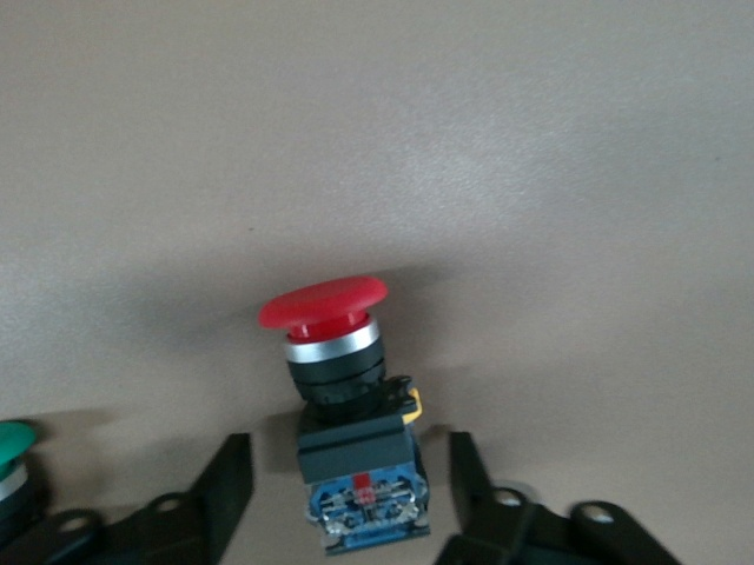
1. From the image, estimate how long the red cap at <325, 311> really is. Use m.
It measures roughly 0.038 metres.
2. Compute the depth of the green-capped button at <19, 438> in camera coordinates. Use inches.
It's about 6.0 inches away.
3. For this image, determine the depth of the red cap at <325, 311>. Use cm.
Roughly 13.5 centimetres.
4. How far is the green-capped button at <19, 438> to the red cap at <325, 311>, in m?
0.116 metres or so.
